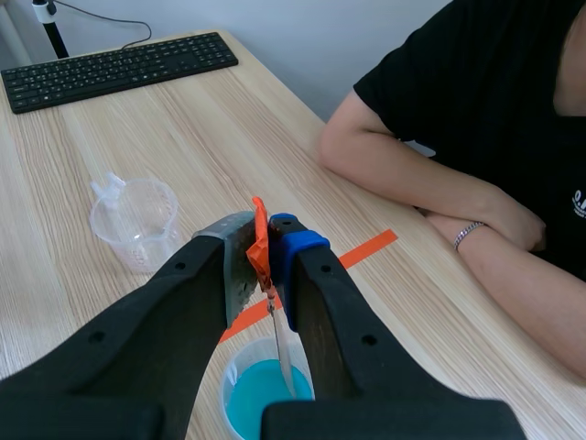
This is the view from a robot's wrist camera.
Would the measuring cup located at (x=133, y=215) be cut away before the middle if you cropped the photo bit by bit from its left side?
Yes.
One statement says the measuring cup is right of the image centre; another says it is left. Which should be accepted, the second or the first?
The second.
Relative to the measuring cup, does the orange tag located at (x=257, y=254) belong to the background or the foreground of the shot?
The foreground.
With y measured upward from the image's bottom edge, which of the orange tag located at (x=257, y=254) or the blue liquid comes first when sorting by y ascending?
The blue liquid.
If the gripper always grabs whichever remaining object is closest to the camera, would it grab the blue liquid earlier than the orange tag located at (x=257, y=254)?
No.
